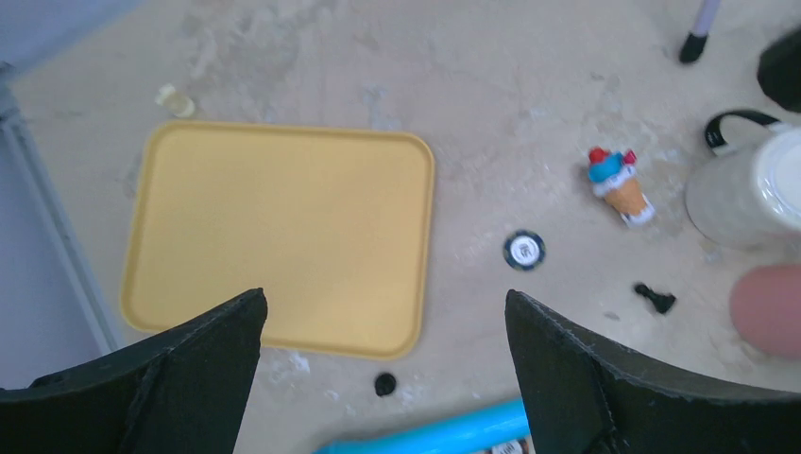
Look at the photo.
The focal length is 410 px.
Answer true or false: in the wrist camera view, the gripper is to the left of the mug.
True.
If the right half of the photo were blacked out, could you still see the mug?
No.
